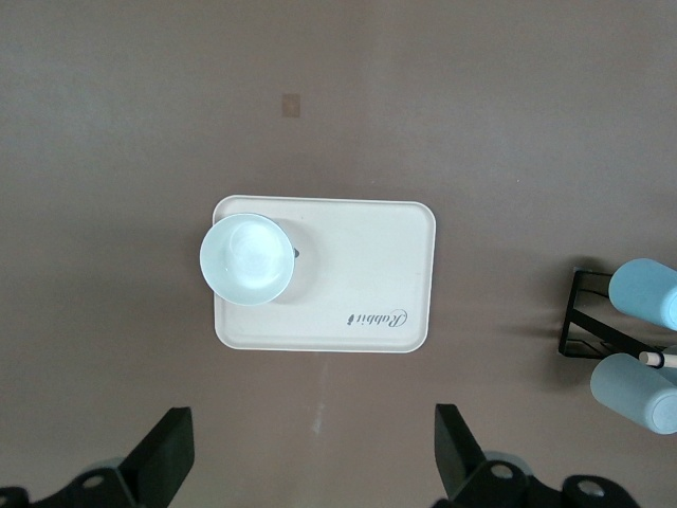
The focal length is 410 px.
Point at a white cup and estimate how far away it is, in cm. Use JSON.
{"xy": [245, 257], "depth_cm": 55.8}
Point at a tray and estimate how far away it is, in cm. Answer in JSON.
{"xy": [360, 255], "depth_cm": 57.8}
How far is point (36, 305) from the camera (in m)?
0.58
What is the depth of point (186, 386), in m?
0.61
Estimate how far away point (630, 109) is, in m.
0.56
